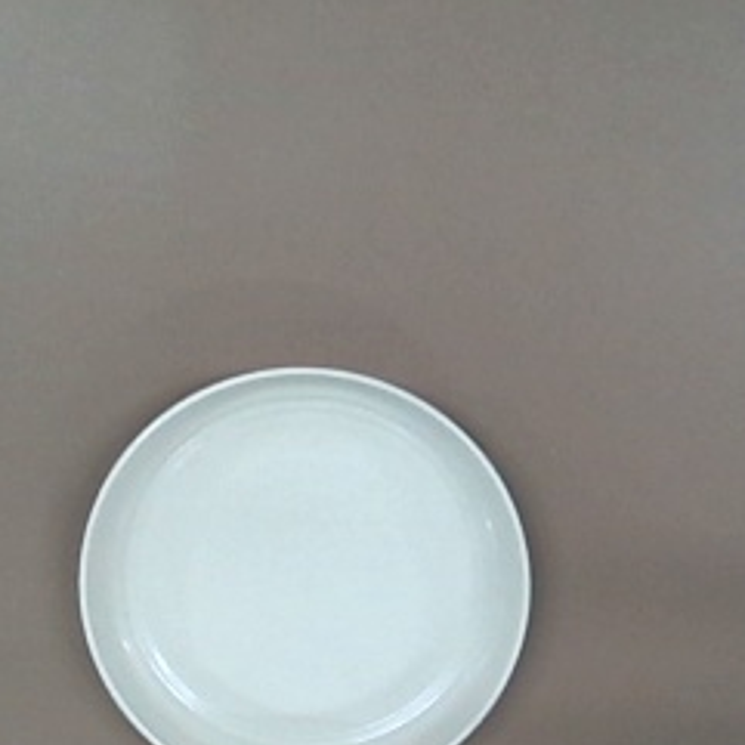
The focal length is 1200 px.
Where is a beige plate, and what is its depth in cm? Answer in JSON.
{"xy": [304, 582], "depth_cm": 54.7}
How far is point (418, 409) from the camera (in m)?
0.516
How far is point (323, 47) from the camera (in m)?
0.499
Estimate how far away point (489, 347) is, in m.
0.529
